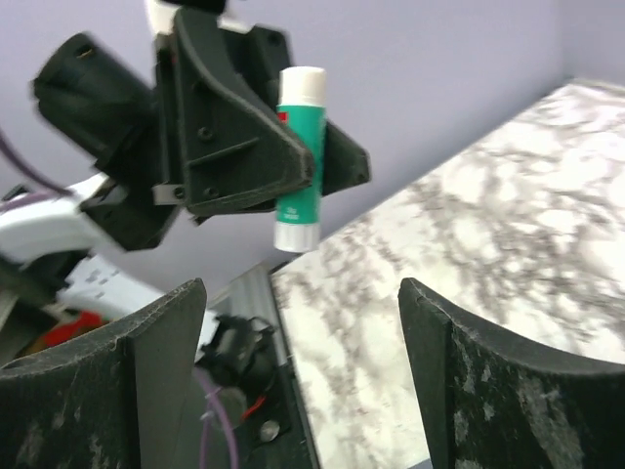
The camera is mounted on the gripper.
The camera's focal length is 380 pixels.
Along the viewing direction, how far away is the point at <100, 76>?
23.9 centimeters
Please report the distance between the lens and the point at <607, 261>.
47.6 centimeters
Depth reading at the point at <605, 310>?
44.1 centimeters
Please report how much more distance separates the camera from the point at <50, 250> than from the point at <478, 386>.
33.1 centimeters
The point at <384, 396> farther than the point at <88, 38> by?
27.0 centimeters
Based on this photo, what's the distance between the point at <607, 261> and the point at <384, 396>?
33.2 centimeters
